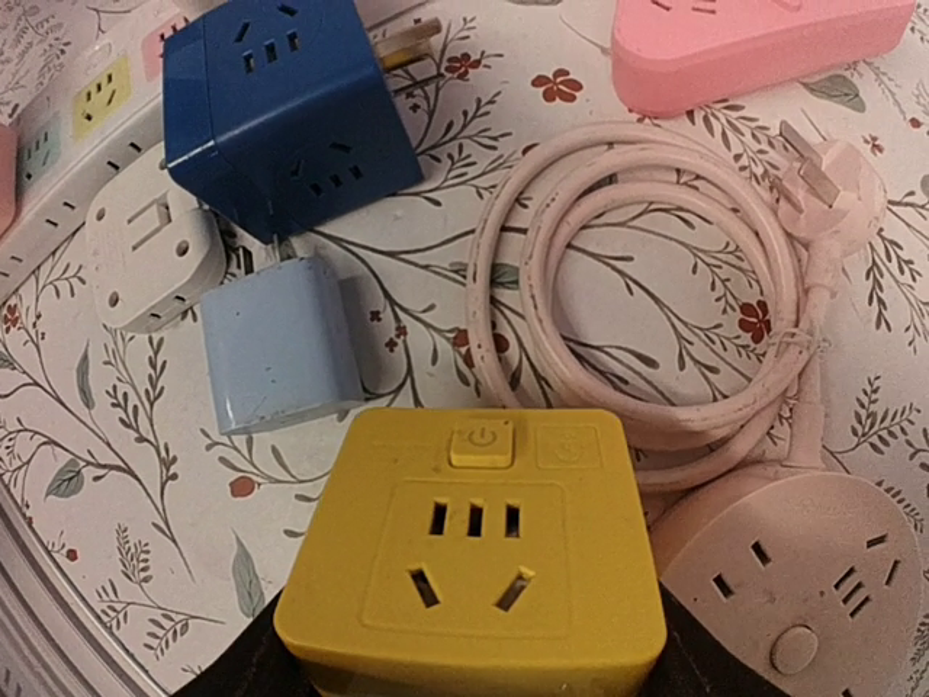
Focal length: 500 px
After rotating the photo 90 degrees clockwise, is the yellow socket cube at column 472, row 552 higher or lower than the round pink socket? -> higher
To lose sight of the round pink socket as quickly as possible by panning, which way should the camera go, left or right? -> left
